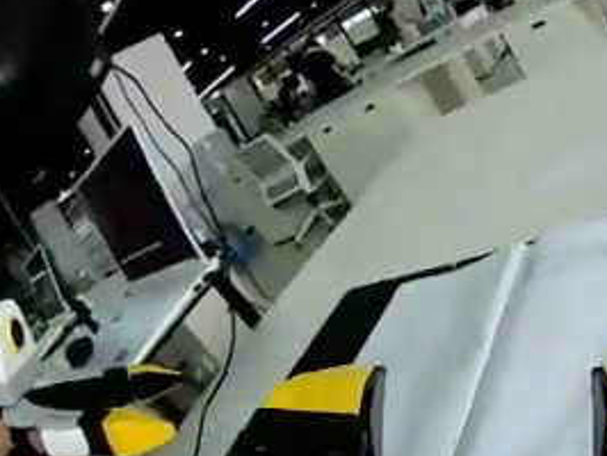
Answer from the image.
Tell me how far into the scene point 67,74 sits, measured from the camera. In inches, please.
21.0
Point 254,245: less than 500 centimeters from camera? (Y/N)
Y
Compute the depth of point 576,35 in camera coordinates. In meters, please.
1.954
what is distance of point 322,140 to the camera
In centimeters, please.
308.0
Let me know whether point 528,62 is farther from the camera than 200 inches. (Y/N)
N
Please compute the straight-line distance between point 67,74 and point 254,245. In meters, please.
3.570
